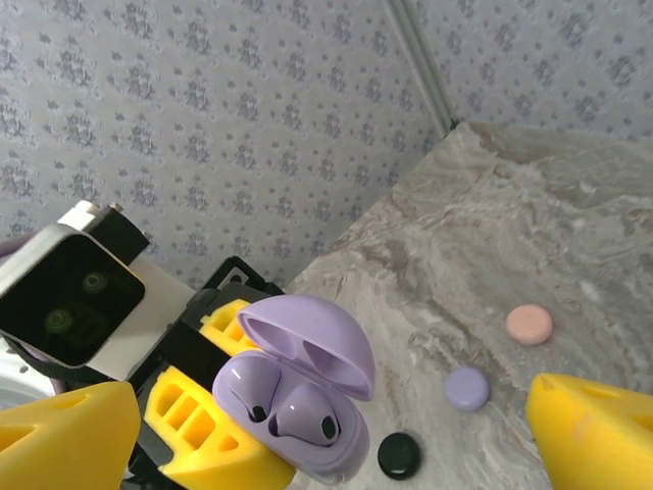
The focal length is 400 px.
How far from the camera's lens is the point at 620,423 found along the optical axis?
66 millimetres

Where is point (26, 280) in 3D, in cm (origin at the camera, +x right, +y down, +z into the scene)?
(-10.3, 1.2, 13.5)

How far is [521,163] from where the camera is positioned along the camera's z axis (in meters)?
0.670

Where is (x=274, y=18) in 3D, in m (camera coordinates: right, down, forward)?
(-0.090, -0.387, 0.676)

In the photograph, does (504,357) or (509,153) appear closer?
(504,357)

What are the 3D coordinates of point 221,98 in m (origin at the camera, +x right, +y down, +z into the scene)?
(-0.181, -0.251, 0.679)

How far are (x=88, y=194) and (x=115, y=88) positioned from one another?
6.75 inches

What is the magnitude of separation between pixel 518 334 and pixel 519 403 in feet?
0.251

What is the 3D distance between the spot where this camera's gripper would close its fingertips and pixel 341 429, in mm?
14

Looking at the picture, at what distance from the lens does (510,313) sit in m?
0.475

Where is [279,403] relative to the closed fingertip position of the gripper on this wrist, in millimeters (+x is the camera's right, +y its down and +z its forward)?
(-14, 7, 14)

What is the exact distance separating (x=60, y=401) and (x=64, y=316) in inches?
3.10

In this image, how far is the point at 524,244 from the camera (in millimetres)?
555

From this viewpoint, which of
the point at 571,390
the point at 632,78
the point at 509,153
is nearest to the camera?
the point at 571,390

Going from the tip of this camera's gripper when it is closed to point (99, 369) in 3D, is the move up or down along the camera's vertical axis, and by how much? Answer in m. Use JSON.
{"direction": "down", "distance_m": 0.020}

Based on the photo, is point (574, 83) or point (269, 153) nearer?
point (574, 83)

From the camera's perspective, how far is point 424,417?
46.5 cm

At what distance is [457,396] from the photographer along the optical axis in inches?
17.39

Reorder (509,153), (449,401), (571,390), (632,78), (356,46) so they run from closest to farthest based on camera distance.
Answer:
(571,390)
(449,401)
(632,78)
(509,153)
(356,46)

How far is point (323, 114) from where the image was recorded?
77.8cm

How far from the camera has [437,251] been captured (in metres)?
0.635

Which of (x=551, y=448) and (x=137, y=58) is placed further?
(x=137, y=58)

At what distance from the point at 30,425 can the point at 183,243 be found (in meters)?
0.694

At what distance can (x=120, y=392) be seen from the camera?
8.8cm

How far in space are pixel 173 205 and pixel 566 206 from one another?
62.6 centimetres

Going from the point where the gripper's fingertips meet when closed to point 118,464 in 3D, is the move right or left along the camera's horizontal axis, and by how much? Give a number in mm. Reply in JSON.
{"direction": "left", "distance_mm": 47}

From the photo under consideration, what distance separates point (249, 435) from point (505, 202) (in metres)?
0.611
